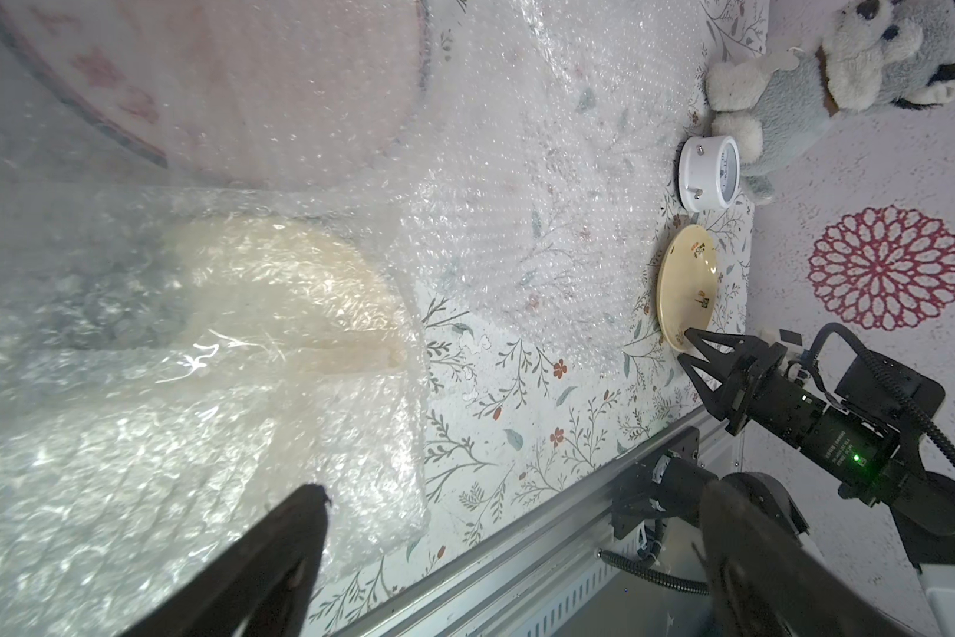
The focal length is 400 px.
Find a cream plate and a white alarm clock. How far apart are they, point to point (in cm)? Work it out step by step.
Cream plate: pixel (687, 279), depth ≈ 49.6 cm
White alarm clock: pixel (710, 158), depth ≈ 45.9 cm
Offset in the image plane ≈ 13.2 cm
Depth offset = 49.6 - 45.9 = 3.7 cm
Straight-line distance = √(offset in the image plane² + depth offset²) = √(13.2² + 3.7²) = 13.7 cm
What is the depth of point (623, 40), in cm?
37.6
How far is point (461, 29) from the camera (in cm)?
26.4
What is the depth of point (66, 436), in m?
0.146
